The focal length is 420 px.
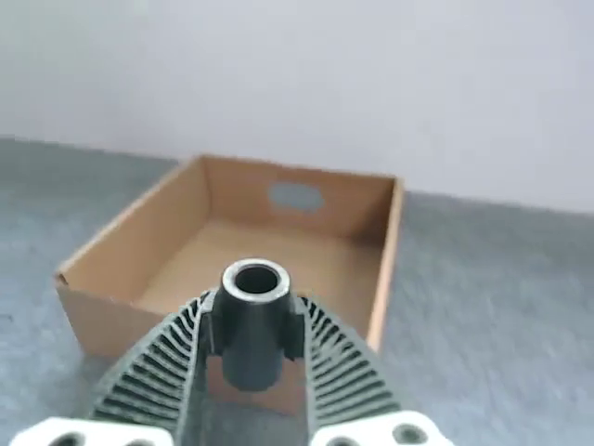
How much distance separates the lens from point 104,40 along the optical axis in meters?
0.494

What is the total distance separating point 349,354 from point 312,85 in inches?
16.01

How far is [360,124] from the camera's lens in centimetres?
47.1

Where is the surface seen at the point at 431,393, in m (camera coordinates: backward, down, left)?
(-0.251, 0.102, -0.076)

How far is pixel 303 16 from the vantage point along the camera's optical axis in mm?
428

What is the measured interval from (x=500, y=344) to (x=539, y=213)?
21.9 centimetres

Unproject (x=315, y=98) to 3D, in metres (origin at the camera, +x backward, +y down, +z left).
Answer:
(-0.469, -0.139, -0.013)

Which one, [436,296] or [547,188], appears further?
[547,188]

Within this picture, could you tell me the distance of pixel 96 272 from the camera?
10.83 inches

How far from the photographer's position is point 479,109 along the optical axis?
432mm

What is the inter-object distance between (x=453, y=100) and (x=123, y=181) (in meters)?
0.371

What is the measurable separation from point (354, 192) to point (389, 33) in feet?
0.574

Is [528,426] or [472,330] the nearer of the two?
[528,426]

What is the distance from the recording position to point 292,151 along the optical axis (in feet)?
1.673

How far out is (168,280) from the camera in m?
0.336

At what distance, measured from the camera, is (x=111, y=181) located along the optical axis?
1.571 ft

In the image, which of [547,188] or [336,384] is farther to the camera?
[547,188]

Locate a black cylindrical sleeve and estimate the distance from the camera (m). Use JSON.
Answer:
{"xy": [252, 317], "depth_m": 0.109}
